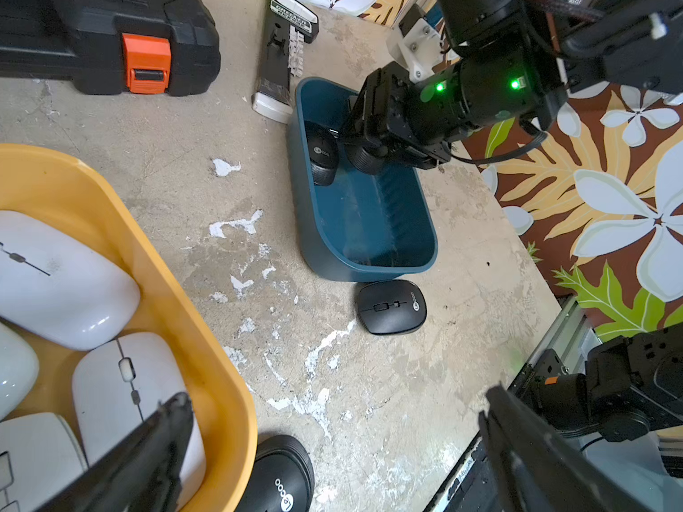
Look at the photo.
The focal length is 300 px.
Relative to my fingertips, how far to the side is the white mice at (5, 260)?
0.210 metres left
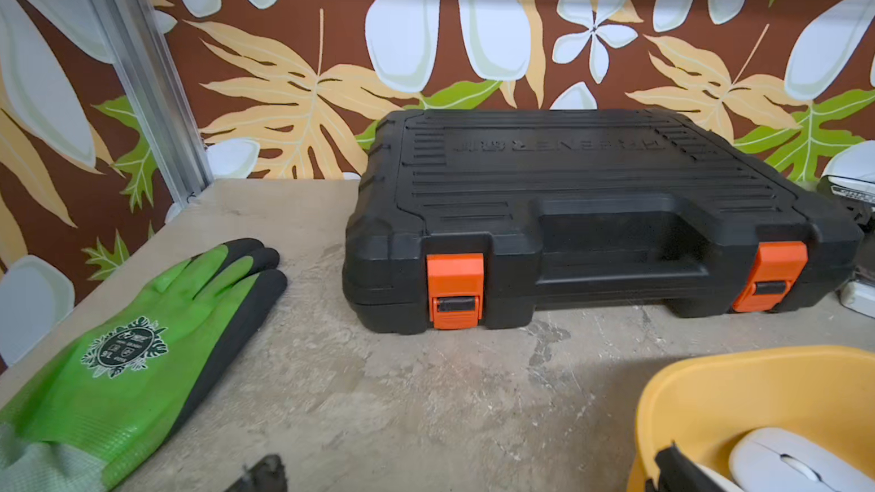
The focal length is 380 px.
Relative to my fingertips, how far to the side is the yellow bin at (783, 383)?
0.155 metres right
